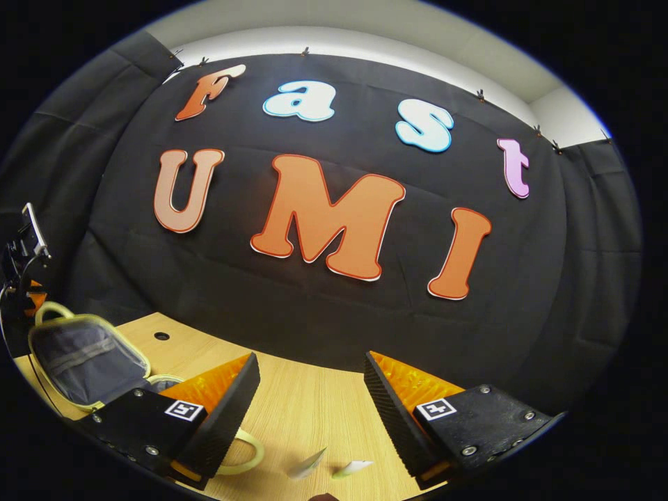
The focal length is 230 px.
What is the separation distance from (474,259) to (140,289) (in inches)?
46.18

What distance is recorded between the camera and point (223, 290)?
60.6cm

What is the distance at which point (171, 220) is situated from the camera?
573mm

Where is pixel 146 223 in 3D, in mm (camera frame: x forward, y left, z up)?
(572, 645, 118)

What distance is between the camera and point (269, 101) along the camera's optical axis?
0.557m

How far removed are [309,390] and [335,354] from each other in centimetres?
15.9

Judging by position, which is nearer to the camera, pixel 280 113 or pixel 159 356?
pixel 159 356

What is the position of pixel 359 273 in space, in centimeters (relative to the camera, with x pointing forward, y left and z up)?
(59.5, -6.9, -7.0)

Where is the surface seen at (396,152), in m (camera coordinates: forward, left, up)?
(0.566, -0.183, 0.317)

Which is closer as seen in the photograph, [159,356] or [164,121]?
[159,356]

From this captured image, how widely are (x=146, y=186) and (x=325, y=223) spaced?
2.180ft

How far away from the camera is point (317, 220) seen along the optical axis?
1.897 ft

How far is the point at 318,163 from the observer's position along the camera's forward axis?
0.564 m

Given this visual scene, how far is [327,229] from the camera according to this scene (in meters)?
0.581

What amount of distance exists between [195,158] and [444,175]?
75.7 cm

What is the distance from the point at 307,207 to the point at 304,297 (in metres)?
0.281

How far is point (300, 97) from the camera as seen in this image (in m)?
0.559

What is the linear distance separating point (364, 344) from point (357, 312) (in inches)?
5.16

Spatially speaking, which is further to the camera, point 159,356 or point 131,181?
point 131,181

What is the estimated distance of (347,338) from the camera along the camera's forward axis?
0.627m

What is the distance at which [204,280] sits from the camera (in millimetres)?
601
